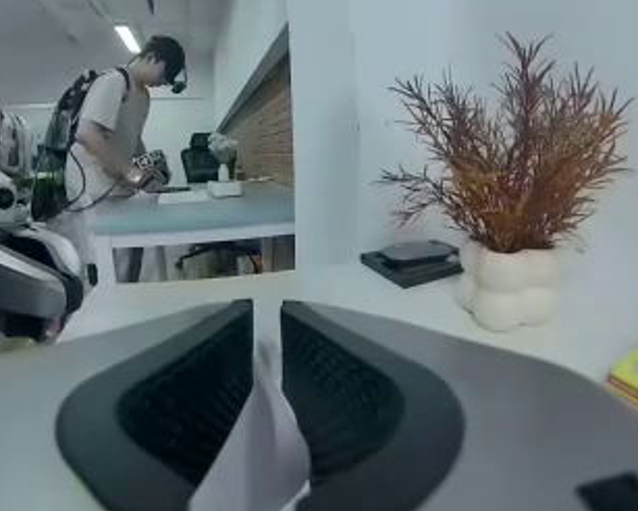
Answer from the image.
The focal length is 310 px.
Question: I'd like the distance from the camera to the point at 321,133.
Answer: It's about 63.4 cm away.

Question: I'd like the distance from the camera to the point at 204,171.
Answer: It's about 278.6 cm away.

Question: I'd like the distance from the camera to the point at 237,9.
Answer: It's about 188.1 cm away.

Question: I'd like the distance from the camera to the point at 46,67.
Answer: It's about 288.2 cm away.

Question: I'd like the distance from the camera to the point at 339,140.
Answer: It's about 55.1 cm away.

